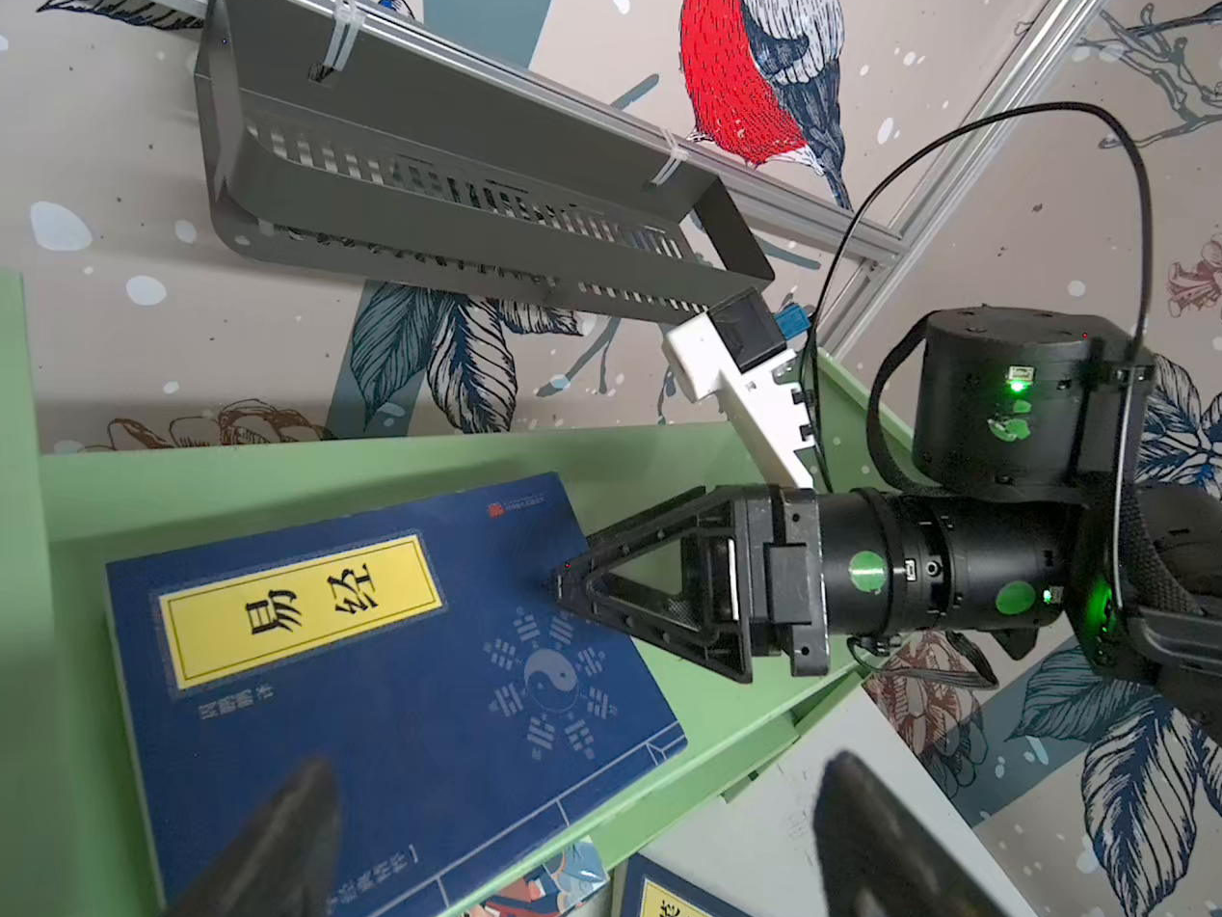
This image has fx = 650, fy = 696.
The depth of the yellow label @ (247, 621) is 218 millimeters.
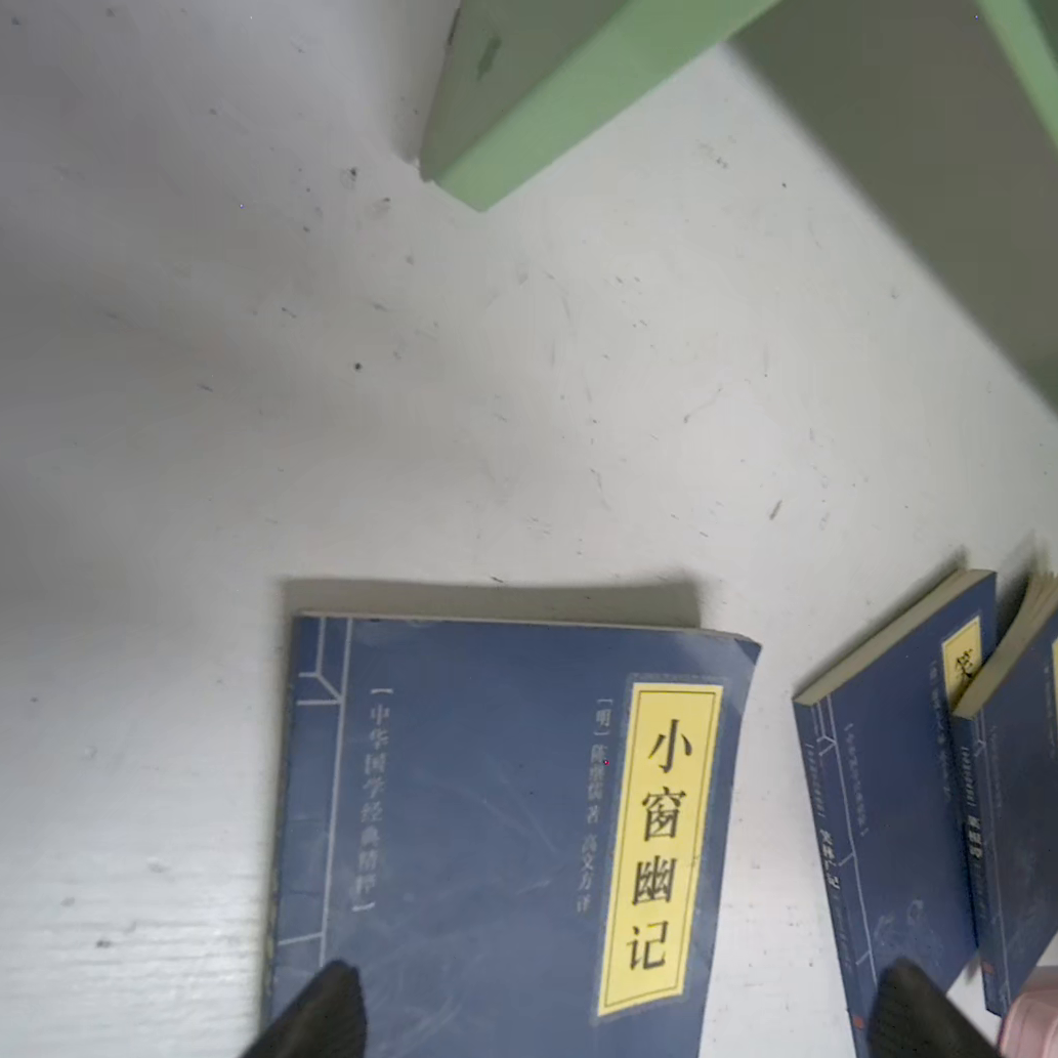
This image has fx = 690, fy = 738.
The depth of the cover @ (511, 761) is 176 millimeters.
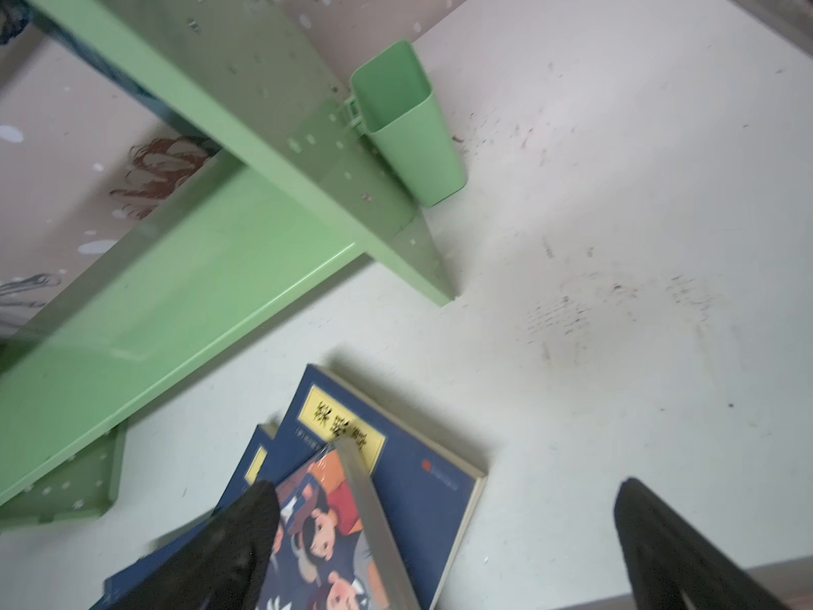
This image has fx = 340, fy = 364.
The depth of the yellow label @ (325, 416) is 297 millimeters.
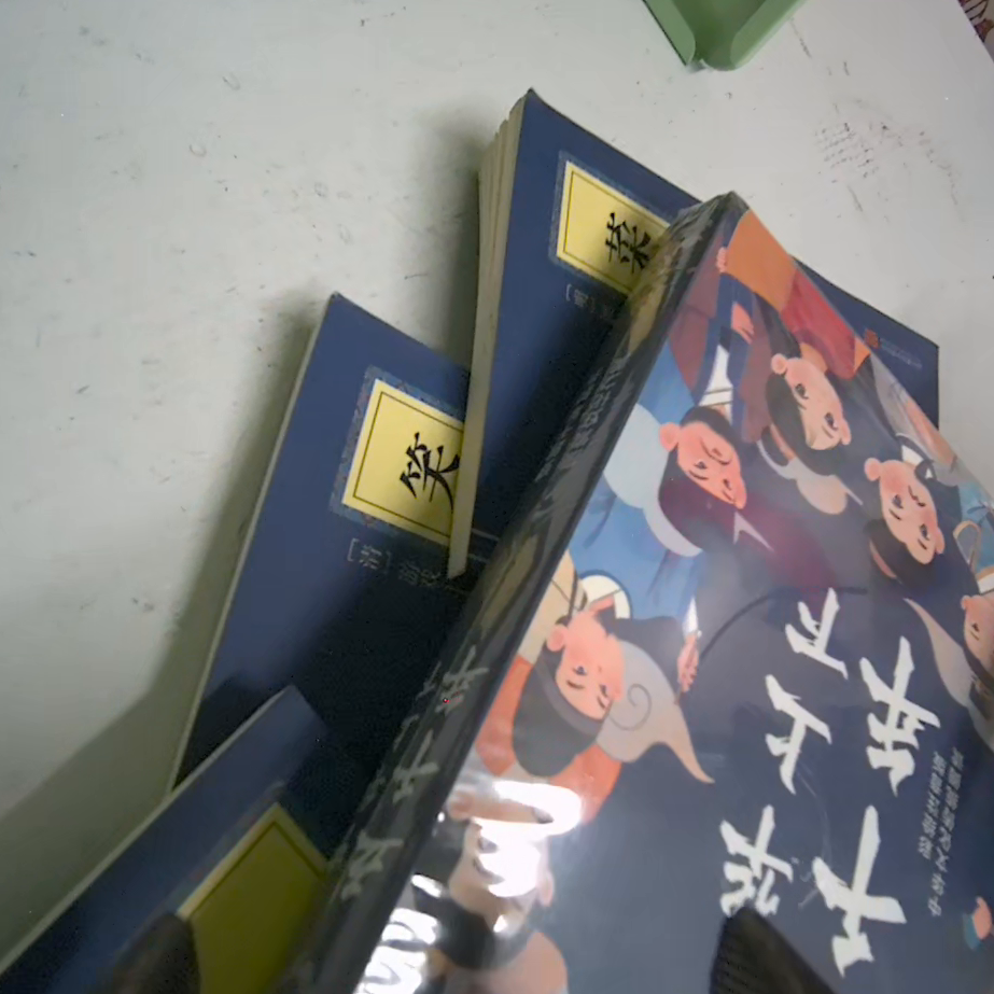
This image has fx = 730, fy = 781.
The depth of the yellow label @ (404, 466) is 168 millimeters.
